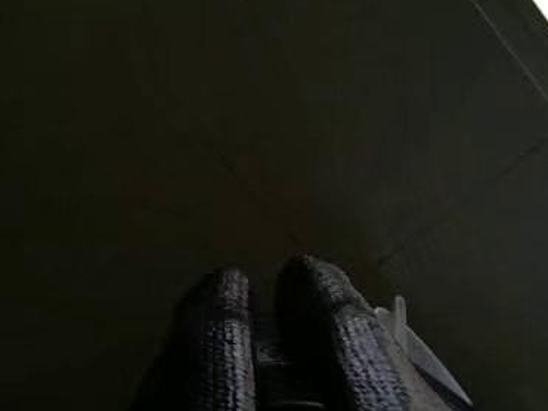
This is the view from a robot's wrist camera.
The camera is separated from point (223, 126) by 510 mm.
From point (207, 164) to point (439, 365) it is 248 mm.
The z-distance from the camera to point (505, 113) is 516 mm.
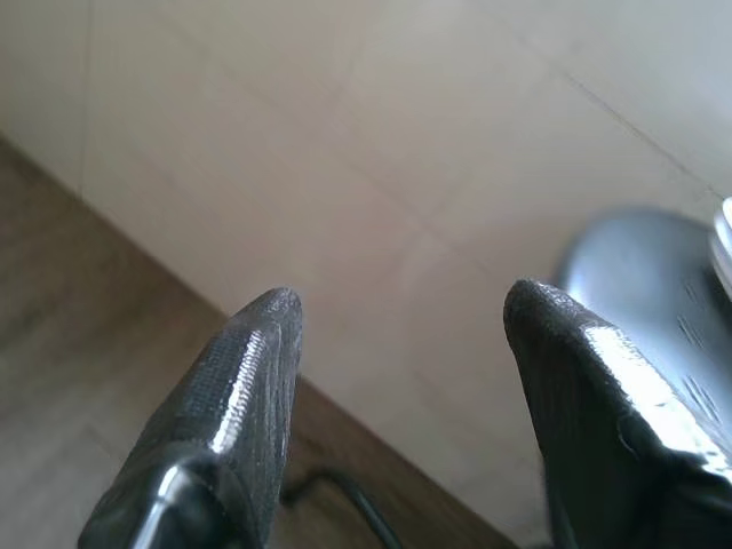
The camera is separated from point (236, 203) by 785 mm.
From point (65, 181) to point (236, 203) it is 400 mm.
The z-distance from the camera to point (461, 394) is 769 mm.
